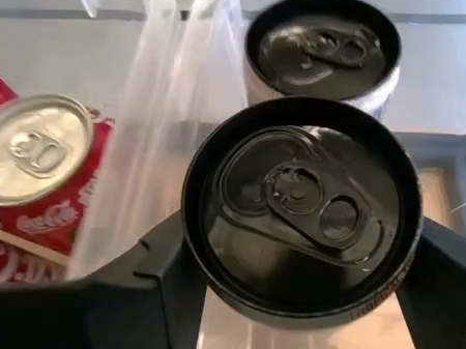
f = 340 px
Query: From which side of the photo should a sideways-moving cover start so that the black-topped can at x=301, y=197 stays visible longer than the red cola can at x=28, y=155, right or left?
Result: Left
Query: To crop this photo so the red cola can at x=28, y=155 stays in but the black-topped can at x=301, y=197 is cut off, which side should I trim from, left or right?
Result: Right
